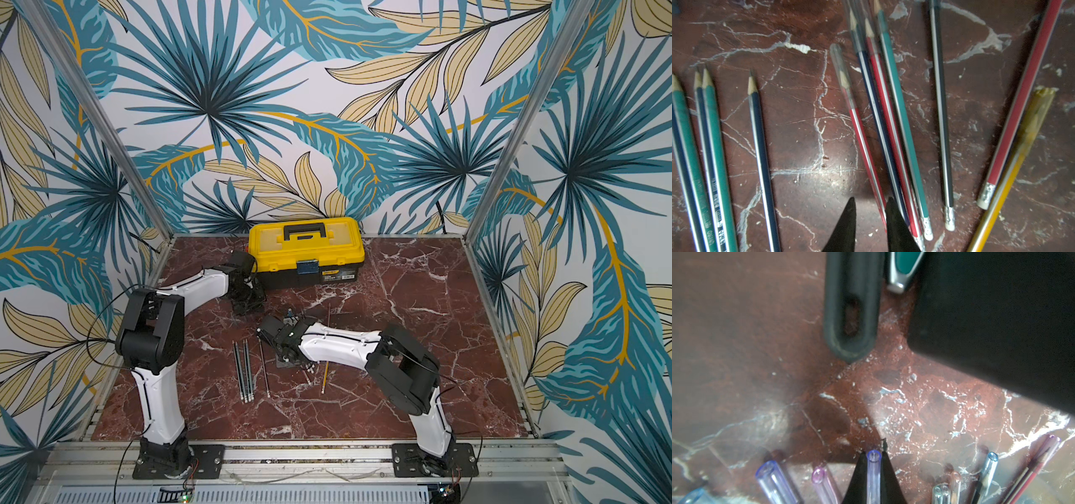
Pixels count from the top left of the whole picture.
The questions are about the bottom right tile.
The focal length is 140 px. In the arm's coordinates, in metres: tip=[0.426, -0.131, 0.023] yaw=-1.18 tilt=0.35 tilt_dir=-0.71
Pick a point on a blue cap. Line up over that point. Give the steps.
Blue cap: pixel (990, 464)
Spot straight below the gripper: (873, 456)
Offset right in the image ≈ 0.122 m
Offset up in the image ≈ -0.044 m
Image right, in the arm's axes = (cos(yaw), sin(yaw)) = (cos(-1.18), sin(-1.18)) = (0.381, -0.925)
Image up, in the arm's axes = (-sin(yaw), cos(yaw)) = (0.925, 0.381)
Move = offset right * image right + offset up * image up = 0.122 * (0.381, -0.925) + (-0.044) * (0.925, 0.381) = (0.006, -0.130) m
Target = tip + move = (0.426, -0.131) + (0.006, -0.130) = (0.432, -0.261) m
Distance to move = sqrt(0.006^2 + (-0.130)^2) = 0.130 m
Lined up to begin with (within 0.02 m)? 0.130 >= 0.02, so no
